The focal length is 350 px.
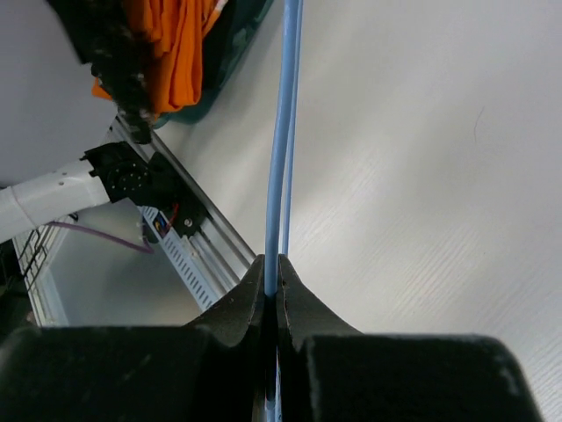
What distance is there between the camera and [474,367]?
31 millimetres

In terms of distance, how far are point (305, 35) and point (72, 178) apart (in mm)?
394

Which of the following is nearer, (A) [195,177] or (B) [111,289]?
(A) [195,177]

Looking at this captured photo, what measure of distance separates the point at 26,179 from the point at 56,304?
31.0 cm

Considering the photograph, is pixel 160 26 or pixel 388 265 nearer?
pixel 388 265

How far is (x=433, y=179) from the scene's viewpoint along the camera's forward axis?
1.232ft

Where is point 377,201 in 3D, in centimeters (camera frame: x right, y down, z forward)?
(11.4, -1.4, 40.9)

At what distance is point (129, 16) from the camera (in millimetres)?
458

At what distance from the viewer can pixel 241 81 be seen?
0.572 meters

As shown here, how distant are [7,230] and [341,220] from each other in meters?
0.444

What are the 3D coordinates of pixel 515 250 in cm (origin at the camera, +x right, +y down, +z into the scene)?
(22.3, 3.4, 32.4)

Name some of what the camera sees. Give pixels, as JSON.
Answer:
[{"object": "wire", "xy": [279, 193]}]

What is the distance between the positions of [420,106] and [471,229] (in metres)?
0.151

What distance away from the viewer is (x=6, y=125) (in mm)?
661

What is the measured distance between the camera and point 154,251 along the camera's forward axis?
0.638 meters

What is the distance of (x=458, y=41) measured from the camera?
380mm

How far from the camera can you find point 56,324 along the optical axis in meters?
0.819

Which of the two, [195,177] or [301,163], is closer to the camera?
[301,163]
